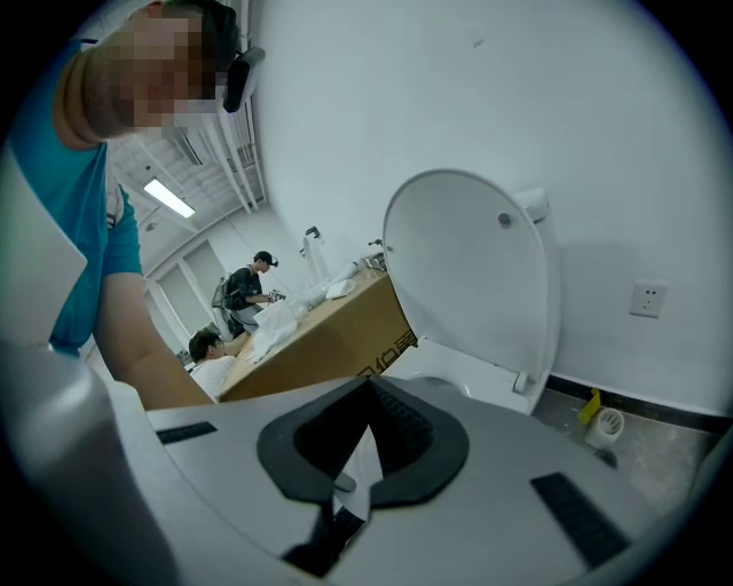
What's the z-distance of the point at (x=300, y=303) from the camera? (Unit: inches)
27 in
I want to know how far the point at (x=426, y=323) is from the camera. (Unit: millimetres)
452 mm
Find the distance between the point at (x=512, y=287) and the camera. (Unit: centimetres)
21 cm
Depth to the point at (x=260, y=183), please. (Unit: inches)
94 in
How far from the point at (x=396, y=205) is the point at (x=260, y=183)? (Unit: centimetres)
325 cm
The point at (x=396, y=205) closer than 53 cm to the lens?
Yes
